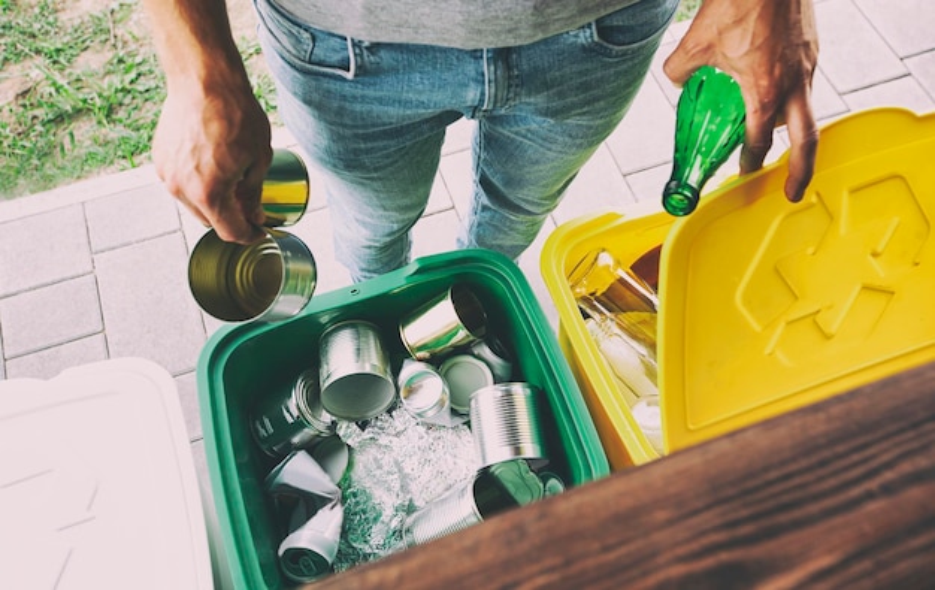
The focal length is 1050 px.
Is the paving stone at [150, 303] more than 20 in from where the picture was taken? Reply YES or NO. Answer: YES
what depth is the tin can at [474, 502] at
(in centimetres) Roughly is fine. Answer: 88 cm
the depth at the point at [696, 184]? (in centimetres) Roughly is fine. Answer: 90 cm
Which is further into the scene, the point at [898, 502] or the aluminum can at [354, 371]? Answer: the aluminum can at [354, 371]
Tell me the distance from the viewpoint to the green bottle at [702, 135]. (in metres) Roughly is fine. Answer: 0.91 m
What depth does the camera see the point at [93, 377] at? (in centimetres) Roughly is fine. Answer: 90 cm
